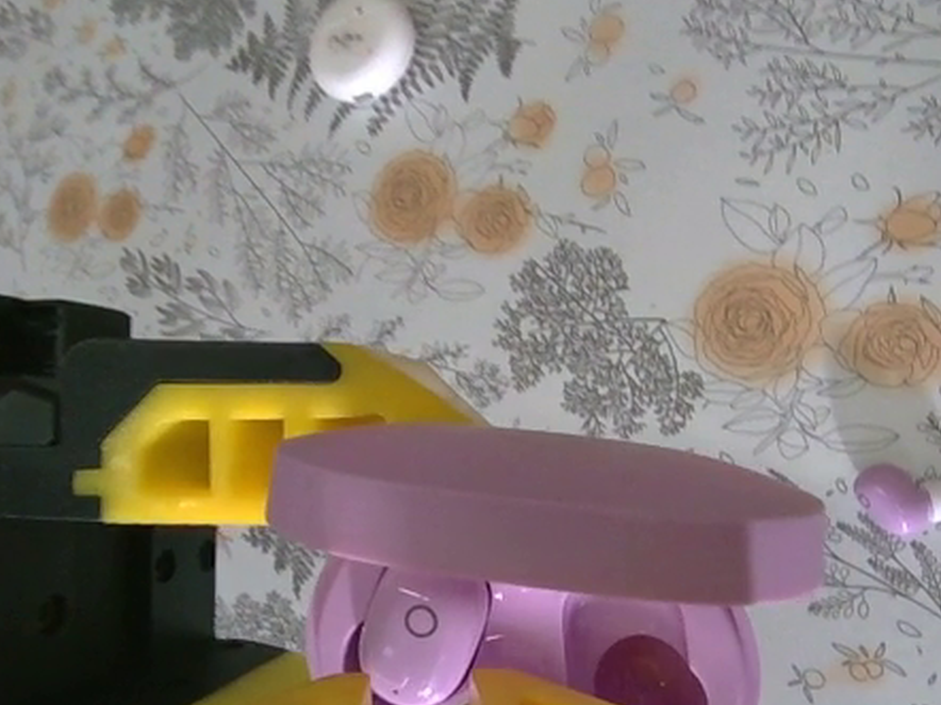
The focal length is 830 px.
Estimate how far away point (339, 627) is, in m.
0.112
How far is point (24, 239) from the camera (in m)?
0.474
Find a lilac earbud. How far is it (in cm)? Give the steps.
Pixel: (903, 503)
Endpoints: (897, 532), (914, 477)
Span in the image = sqrt((914 - 897)^2 + (532 - 477)^2) = 58 px
Actual span: about 1.7 cm
Depth = focal length * actual span / span in the image = 830 * 1.7 / 58 = 24.3 cm
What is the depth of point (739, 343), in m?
0.277
